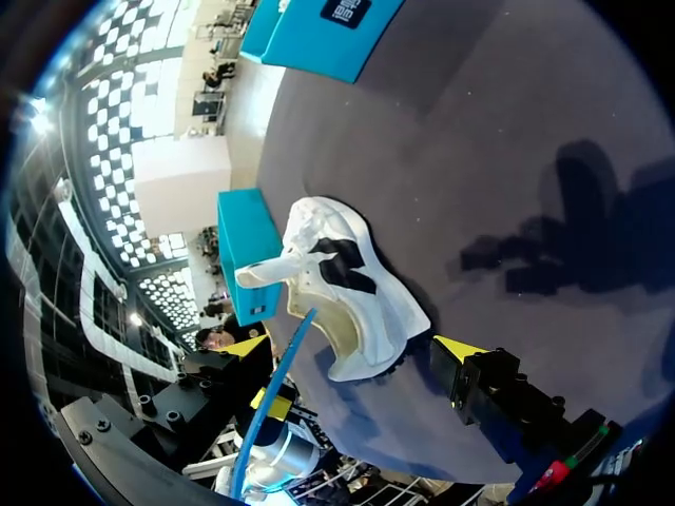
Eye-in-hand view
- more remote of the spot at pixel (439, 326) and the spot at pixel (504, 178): spot at pixel (439, 326)
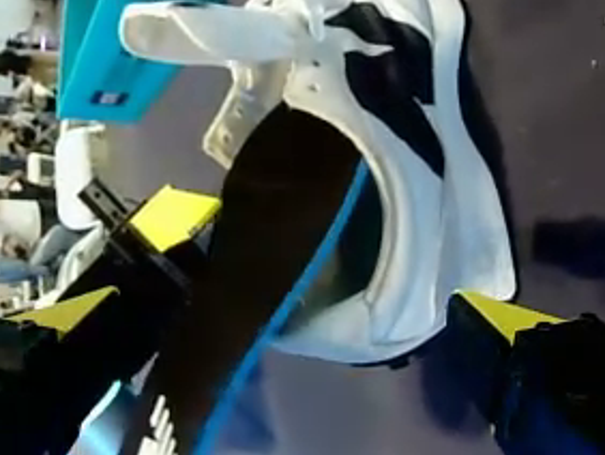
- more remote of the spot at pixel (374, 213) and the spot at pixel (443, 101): spot at pixel (443, 101)
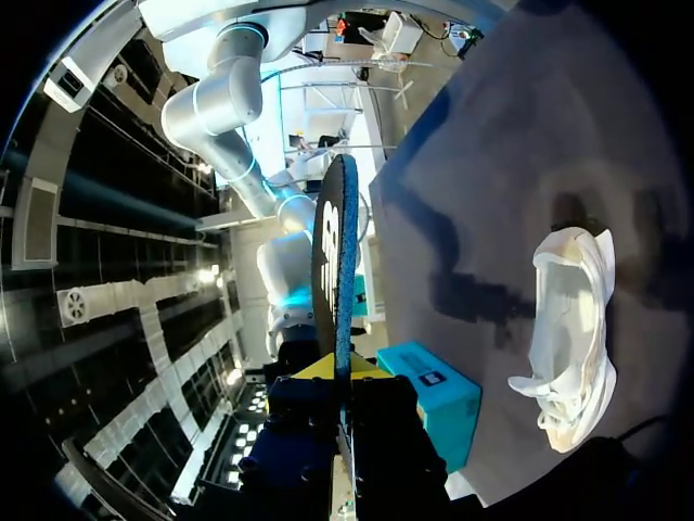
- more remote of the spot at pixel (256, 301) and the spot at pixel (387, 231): spot at pixel (256, 301)
